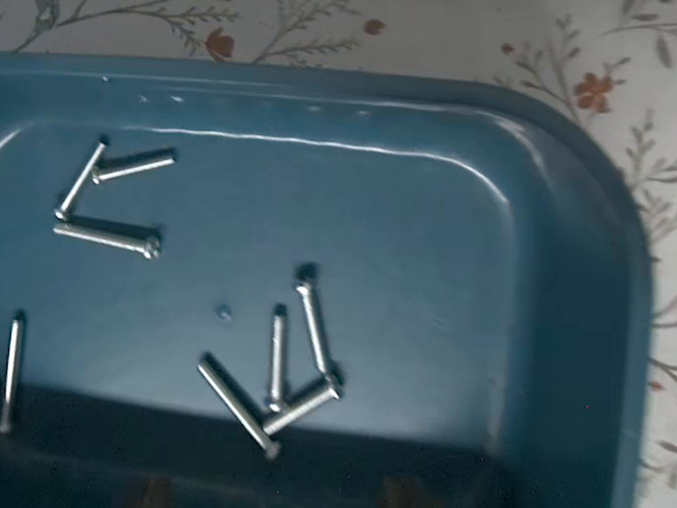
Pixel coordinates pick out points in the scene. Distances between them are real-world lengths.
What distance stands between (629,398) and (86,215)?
0.630ft

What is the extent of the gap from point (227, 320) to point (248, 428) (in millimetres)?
39

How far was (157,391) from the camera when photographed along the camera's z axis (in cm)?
23.5

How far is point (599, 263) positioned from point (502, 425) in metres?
0.08

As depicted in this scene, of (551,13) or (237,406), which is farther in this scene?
(237,406)

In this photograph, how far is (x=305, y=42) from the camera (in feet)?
0.71

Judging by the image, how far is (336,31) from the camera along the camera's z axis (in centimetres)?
21.6

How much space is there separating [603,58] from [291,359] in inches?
6.07

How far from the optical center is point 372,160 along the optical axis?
216mm

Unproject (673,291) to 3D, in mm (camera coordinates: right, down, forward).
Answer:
(118, 11, 222)

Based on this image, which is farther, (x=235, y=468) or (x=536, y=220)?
(x=235, y=468)

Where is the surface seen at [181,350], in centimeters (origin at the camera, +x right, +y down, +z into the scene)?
(-6.3, 3.4, 23.2)

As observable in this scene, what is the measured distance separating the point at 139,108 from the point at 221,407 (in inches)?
4.46

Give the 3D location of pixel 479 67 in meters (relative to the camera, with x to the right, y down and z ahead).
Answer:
(0.051, -0.065, 0.215)

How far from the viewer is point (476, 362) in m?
0.23

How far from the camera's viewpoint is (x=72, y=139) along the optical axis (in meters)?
0.22

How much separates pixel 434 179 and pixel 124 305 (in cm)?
13.0

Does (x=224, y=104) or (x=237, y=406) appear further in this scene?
(x=237, y=406)

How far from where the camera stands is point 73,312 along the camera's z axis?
0.761 feet

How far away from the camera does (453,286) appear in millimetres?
223

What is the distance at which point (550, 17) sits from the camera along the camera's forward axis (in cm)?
21.1
